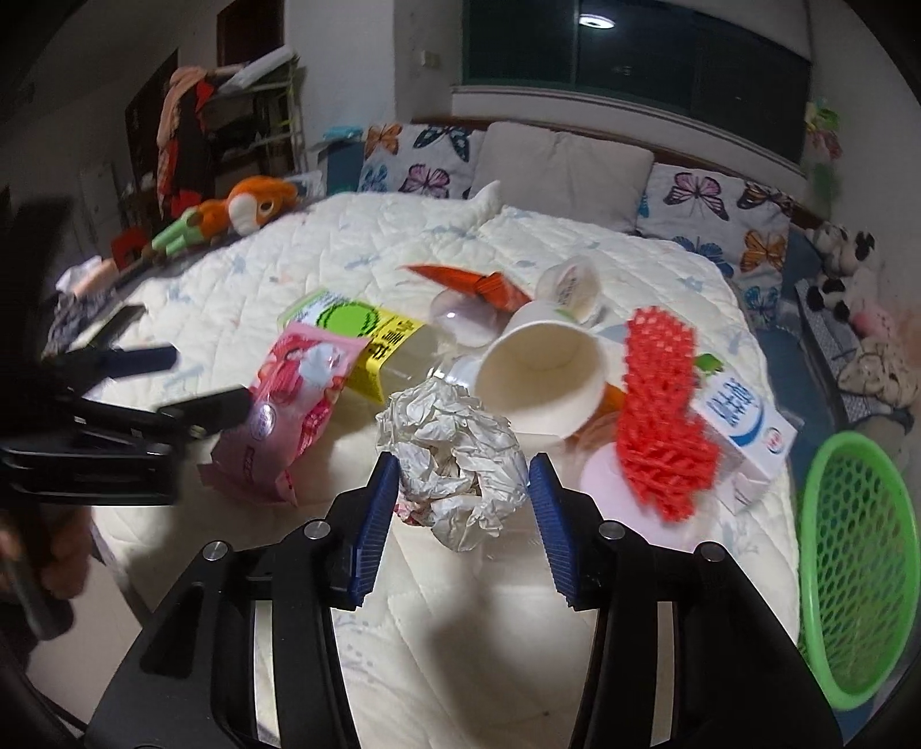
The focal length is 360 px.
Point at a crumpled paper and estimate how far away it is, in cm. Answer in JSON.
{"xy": [455, 455], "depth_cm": 11.9}
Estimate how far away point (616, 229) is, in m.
0.976
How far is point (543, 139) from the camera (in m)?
0.986
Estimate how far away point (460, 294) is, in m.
0.272
